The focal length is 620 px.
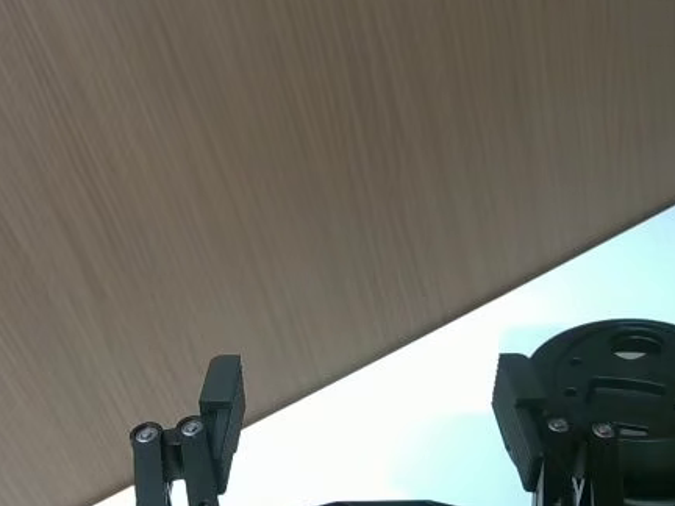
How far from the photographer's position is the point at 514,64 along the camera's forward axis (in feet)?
1.384

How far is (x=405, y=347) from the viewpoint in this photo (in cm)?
46.0

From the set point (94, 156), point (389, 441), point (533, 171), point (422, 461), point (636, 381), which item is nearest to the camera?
point (636, 381)

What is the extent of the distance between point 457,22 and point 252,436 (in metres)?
0.306

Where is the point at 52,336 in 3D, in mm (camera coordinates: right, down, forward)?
(-160, 47, 346)

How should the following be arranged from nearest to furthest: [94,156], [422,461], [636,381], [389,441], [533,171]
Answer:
[636,381] < [94,156] < [422,461] < [389,441] < [533,171]

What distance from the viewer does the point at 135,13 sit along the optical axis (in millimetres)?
313

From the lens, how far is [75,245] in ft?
1.103

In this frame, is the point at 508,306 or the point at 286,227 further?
the point at 508,306

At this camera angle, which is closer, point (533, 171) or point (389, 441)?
point (389, 441)

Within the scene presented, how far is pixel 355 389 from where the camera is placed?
1.420 feet

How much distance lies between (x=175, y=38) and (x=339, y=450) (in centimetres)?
25.9

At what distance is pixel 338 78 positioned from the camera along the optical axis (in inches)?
14.60

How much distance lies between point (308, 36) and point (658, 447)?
0.276 metres

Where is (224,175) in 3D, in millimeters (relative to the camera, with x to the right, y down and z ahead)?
(-66, -45, 359)

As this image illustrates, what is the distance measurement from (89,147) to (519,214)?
12.01 inches

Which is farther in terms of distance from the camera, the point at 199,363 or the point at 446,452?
the point at 199,363

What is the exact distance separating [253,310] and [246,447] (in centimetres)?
9.6

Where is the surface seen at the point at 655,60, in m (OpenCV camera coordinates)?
(0.250, -0.152, 0.476)

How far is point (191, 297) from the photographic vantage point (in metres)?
0.374

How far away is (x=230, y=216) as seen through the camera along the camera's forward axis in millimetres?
369

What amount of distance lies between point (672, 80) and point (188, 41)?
388 millimetres

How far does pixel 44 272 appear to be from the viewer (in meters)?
0.333
